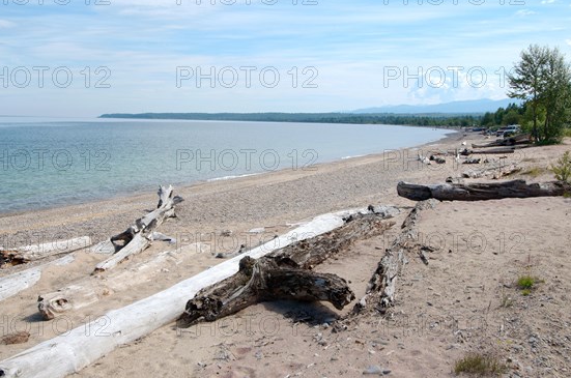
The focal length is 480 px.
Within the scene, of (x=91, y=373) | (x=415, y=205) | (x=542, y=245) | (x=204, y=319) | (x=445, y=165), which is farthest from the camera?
(x=445, y=165)

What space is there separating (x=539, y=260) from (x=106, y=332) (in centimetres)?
666

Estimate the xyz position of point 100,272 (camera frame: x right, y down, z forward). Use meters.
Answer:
(-3.30, 1.49, 8.58)

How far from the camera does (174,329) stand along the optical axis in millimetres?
6374

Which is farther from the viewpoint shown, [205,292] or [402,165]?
[402,165]

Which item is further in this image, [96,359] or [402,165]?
[402,165]

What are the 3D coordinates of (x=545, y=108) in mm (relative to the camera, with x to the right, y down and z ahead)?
(17832, -5542, 33493)

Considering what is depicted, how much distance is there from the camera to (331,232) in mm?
9088

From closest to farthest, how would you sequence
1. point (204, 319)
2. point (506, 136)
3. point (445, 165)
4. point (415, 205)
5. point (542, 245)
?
point (204, 319) < point (542, 245) < point (415, 205) < point (445, 165) < point (506, 136)

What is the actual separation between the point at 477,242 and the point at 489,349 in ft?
13.7

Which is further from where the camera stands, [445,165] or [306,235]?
[445,165]

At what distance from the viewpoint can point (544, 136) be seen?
33593 millimetres

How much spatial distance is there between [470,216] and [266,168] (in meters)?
25.7

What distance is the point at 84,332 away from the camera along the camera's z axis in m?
5.73

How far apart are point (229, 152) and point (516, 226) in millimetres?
44603

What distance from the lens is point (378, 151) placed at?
165 ft

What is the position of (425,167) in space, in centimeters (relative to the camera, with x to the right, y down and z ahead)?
(798, -124, 2777)

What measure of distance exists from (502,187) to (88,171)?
29.1 metres

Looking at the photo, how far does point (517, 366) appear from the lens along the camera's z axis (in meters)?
4.88

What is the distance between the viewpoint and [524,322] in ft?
19.0

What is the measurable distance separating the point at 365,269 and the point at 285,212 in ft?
23.3

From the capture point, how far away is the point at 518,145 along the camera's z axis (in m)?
35.4

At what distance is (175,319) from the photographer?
6.62 meters
